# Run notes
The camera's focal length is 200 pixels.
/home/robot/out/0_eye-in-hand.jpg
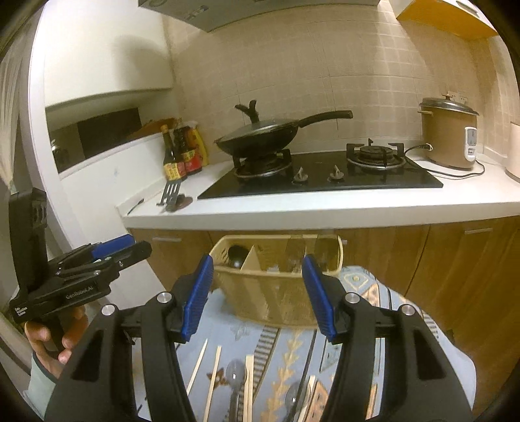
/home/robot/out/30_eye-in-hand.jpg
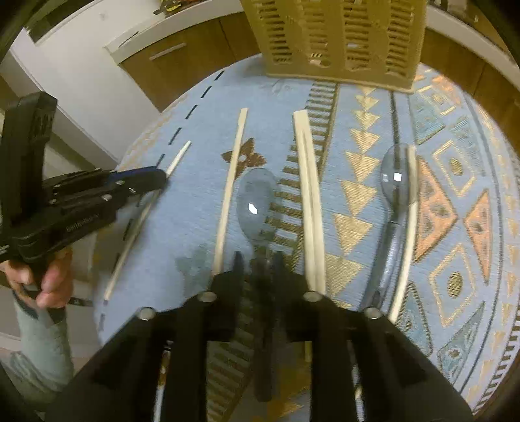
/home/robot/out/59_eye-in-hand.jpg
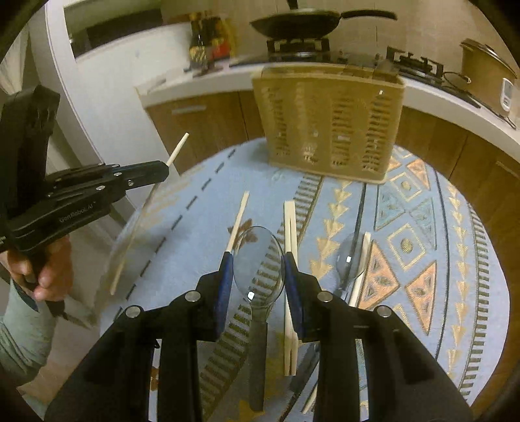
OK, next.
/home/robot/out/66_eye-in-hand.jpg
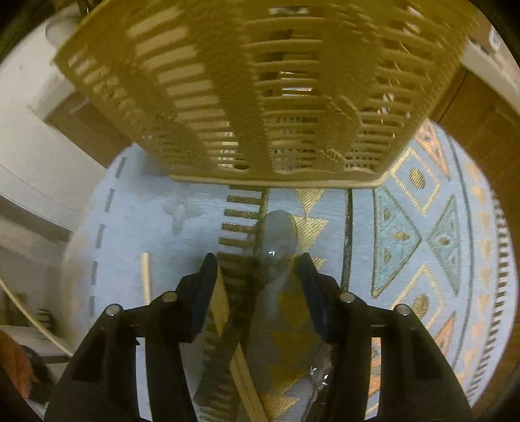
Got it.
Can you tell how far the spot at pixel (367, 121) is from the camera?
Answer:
3.0 inches.
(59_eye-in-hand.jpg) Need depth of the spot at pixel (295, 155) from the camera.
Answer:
Estimated at 10.7 inches.
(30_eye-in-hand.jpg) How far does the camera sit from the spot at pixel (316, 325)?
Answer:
Around 2.4 inches.
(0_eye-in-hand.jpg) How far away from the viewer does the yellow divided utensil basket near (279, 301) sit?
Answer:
Its depth is about 10.2 inches.
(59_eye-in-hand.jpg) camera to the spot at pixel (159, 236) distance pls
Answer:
I'd say 10.3 inches.
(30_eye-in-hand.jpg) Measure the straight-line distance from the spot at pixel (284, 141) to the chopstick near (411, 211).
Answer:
I'd say 4.6 inches.
